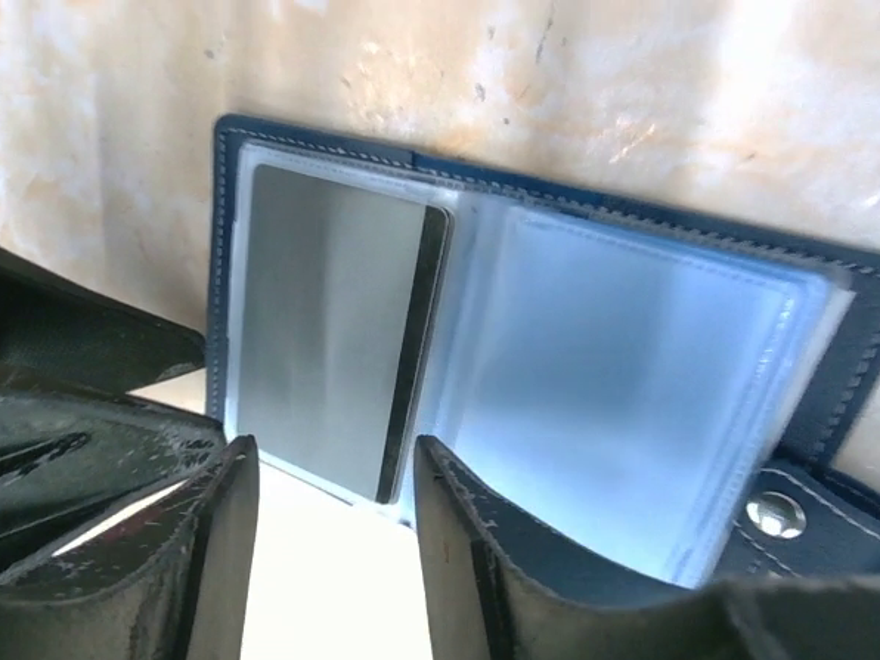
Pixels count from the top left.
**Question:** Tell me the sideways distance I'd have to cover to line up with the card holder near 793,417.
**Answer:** right 0.092 m

